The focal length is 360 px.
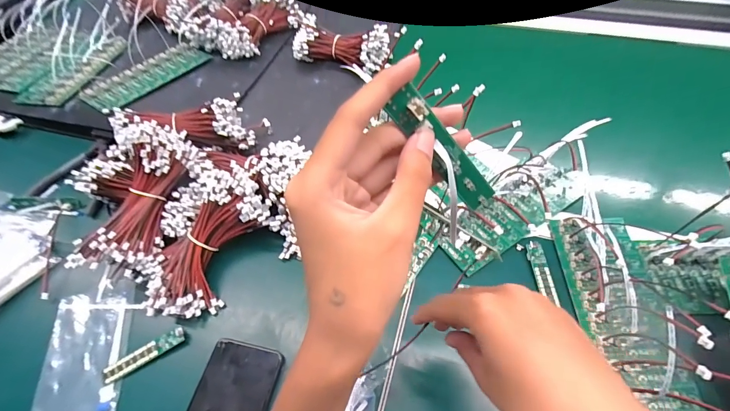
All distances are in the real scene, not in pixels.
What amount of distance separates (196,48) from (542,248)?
64.1 centimetres

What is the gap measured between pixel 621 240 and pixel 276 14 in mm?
635

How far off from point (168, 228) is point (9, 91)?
1.359ft

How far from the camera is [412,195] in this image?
16.7 cm

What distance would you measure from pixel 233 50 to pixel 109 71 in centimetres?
19.6

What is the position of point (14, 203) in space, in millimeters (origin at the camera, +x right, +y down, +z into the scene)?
(-452, -3, 469)

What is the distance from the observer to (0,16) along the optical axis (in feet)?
2.17

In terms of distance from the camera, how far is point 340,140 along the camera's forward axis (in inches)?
6.36

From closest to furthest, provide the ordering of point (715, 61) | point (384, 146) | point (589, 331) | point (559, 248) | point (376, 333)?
point (376, 333) < point (384, 146) < point (589, 331) < point (559, 248) < point (715, 61)

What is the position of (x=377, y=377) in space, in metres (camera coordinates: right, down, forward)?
(0.012, 0.159, 0.336)

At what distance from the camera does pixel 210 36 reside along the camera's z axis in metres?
0.61

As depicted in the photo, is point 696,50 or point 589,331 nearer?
point 589,331

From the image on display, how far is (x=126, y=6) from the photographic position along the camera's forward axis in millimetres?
681

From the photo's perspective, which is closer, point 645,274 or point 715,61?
point 645,274

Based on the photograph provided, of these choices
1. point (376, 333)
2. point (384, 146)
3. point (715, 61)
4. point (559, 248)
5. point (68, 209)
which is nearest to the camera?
point (376, 333)

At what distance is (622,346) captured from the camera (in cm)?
34.5

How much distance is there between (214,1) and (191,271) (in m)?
0.52

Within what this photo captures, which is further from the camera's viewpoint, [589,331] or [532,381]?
[589,331]

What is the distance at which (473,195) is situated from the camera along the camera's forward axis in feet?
0.68

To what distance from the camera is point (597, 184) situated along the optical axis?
1.521 ft

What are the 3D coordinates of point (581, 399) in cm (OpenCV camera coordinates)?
(9.7, 8.7, 16.3)

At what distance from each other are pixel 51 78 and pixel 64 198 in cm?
22.6

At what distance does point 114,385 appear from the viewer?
357 mm
